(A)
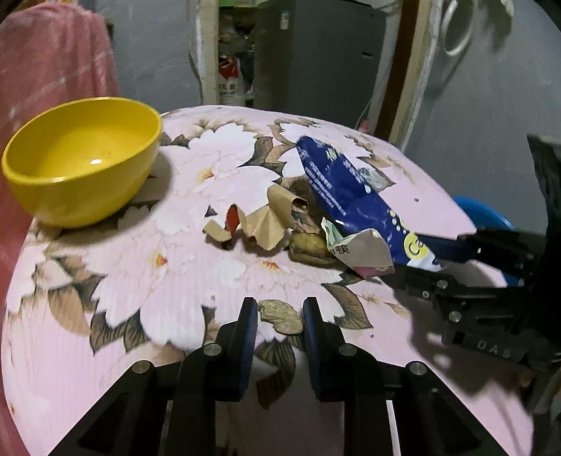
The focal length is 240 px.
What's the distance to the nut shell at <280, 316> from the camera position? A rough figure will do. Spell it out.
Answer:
Five inches
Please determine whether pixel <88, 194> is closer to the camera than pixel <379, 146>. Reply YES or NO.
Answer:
YES
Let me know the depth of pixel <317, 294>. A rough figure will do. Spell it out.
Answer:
Six inches
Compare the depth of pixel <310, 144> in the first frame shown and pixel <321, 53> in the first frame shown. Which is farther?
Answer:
Pixel <321, 53> in the first frame shown
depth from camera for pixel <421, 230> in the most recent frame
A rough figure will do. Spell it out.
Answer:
Eight inches
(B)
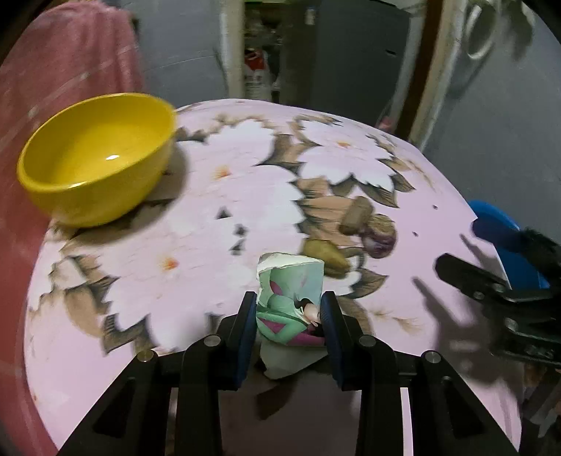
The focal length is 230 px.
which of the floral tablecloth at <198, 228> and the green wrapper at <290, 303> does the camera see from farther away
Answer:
The floral tablecloth
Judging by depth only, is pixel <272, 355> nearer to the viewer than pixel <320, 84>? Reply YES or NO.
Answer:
YES
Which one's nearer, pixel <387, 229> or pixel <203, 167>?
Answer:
Pixel <387, 229>
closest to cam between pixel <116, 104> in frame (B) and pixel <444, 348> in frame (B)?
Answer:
Pixel <444, 348> in frame (B)
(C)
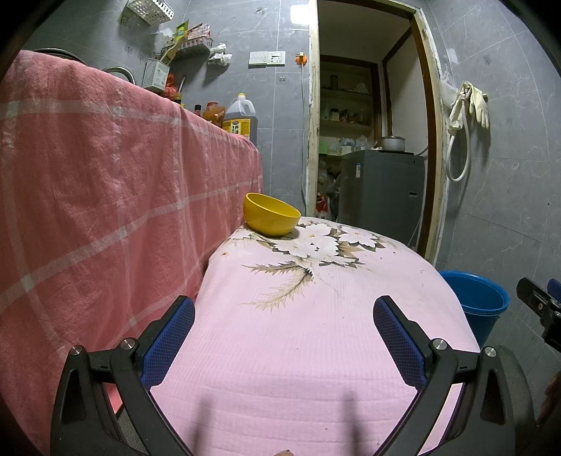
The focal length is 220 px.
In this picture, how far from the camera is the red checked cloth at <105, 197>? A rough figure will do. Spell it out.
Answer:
Five inches
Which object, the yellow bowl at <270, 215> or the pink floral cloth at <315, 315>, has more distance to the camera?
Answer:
The yellow bowl
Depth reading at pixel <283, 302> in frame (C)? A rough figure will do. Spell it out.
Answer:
Ten inches
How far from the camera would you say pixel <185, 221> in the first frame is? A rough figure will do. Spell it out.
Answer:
Six inches
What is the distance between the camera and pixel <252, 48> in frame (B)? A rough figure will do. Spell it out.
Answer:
Forty-three inches
